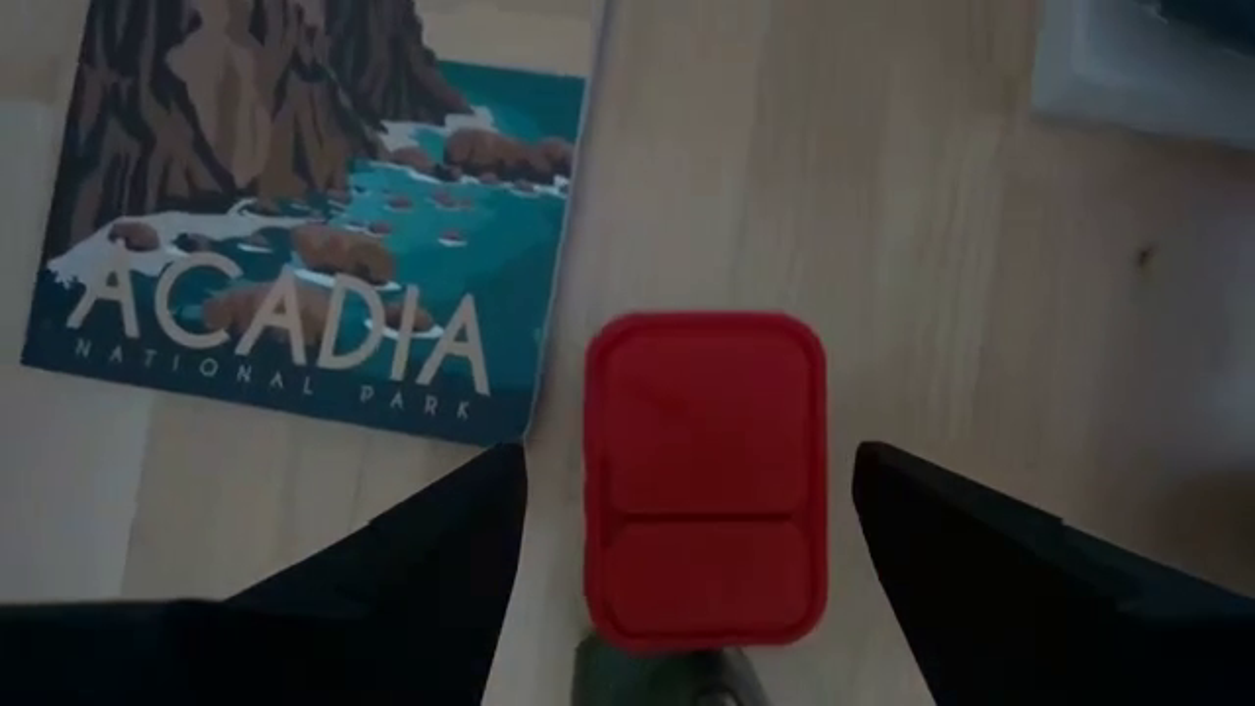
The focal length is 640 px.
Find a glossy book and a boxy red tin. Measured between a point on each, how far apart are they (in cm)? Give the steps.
Glossy book: at (314, 216), depth: about 18.9 cm
Boxy red tin: at (706, 477), depth: about 12.1 cm
Offset across the image: about 12.6 cm
Depth offset = 18.9 - 12.1 = 6.8 cm
Total distance = sqrt(offset across the image^2 + depth offset^2) = sqrt(12.6^2 + 6.8^2) = 14.3 cm
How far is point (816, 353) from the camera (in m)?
0.12
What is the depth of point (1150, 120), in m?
0.20
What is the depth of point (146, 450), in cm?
19.3
